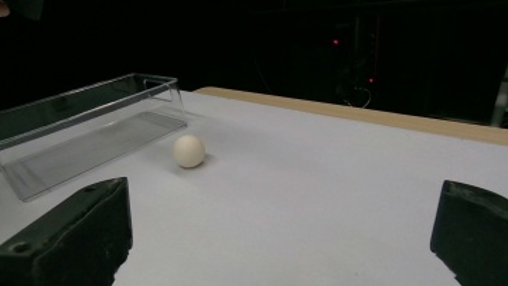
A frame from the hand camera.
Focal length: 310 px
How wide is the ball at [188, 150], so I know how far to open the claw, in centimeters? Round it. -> 4
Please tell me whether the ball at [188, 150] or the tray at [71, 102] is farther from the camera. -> tray
